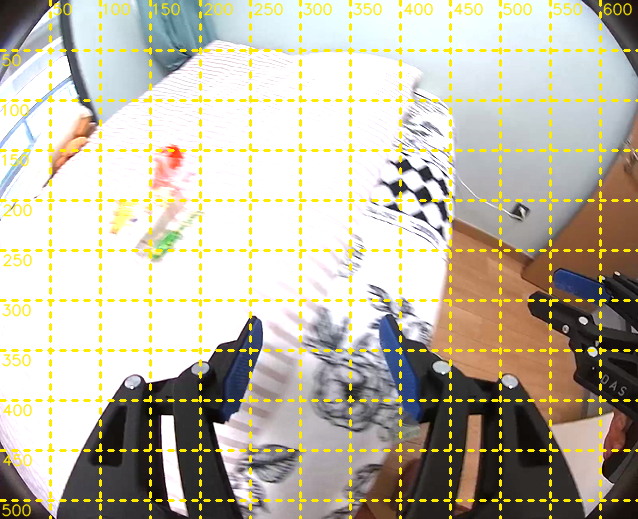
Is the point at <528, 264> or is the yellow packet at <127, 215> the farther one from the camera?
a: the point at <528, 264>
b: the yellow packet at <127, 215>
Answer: a
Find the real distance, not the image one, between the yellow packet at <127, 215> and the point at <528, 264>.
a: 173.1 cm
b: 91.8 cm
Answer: a
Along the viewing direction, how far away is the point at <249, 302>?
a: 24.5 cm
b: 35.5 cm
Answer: a
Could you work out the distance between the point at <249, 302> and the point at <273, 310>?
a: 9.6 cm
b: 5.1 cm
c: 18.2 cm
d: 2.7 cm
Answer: d
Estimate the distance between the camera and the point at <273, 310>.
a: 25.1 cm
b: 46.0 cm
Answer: a
